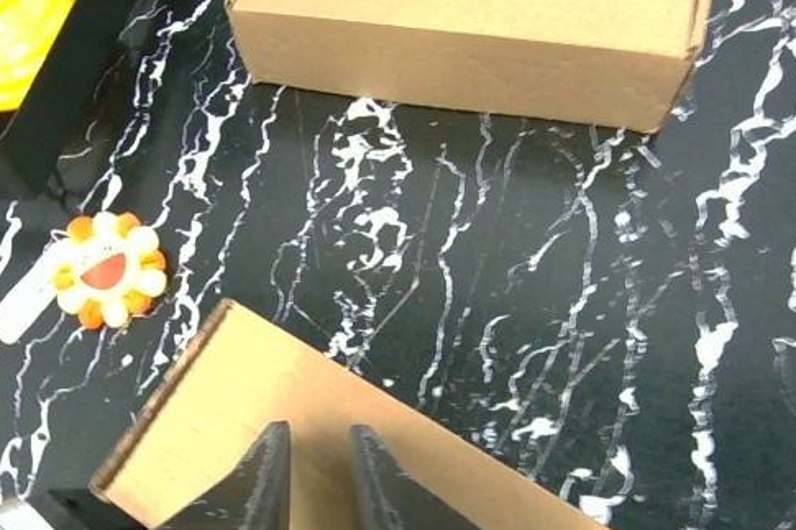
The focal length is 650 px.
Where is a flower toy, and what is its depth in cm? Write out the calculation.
Location: (110, 276)
Opposite edges: (105, 212), (112, 326)
Size in the image = sqrt((112 - 105)^2 + (326 - 212)^2) = 114 px
True size ≈ 7.0 cm
Distance = focal length * true size / size in the image = 650 * 7.0 / 114 = 39.9 cm
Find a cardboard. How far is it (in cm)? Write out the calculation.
Location: (576, 38)
Opposite edges: (238, 44), (701, 44)
Size in the image = 701 - 238 = 463 px
True size ≈ 26.0 cm
Distance = focal length * true size / size in the image = 650 * 26.0 / 463 = 36.5 cm
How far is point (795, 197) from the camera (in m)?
0.349
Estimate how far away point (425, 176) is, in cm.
39.0
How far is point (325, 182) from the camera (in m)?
0.400
